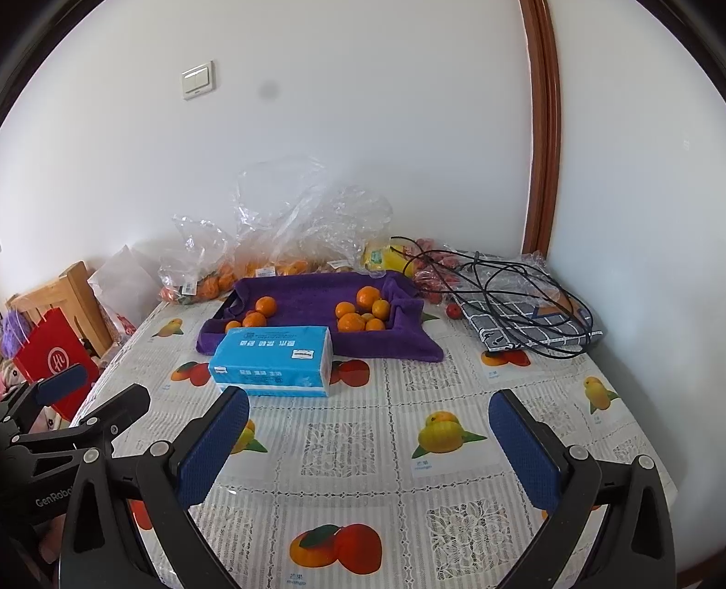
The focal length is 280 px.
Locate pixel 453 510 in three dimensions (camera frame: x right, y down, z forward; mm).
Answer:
(84, 202, 201)

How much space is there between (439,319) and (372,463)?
277 millimetres

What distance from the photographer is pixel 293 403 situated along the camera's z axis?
336 millimetres

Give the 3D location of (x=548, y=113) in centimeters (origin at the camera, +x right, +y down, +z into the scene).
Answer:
(43.0, -43.6, 46.2)

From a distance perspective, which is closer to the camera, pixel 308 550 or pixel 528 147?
pixel 308 550

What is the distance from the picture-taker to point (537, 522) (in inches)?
6.54

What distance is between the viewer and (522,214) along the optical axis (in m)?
0.639

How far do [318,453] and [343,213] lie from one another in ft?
1.286

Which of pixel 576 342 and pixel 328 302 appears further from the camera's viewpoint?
pixel 328 302

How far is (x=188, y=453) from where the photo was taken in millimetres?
61

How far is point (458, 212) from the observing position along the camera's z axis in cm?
64.8

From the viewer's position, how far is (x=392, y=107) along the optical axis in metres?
0.529

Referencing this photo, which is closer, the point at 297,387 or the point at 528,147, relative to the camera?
the point at 297,387

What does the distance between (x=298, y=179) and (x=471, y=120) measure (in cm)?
41.2

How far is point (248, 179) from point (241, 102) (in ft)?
0.828

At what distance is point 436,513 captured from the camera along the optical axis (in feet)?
0.659

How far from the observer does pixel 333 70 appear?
0.481 metres
